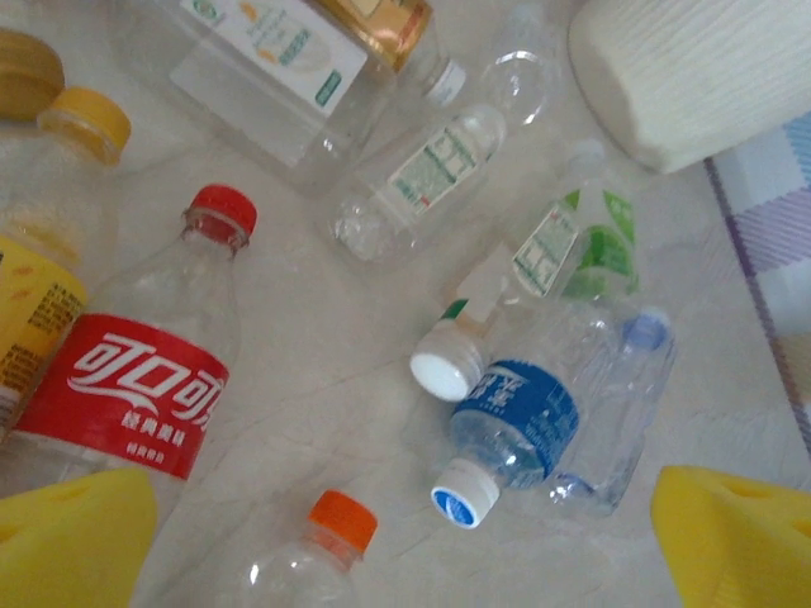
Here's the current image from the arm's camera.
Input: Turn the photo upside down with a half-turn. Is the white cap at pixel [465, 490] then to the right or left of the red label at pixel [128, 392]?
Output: left
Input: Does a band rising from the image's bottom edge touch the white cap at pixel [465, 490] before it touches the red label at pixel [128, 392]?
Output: yes
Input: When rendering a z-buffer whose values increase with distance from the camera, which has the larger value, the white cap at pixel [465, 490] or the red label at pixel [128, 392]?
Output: the white cap
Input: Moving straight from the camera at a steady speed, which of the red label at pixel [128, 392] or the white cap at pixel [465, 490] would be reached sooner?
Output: the red label
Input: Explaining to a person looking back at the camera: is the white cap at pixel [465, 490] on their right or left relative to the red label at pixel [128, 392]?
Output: left
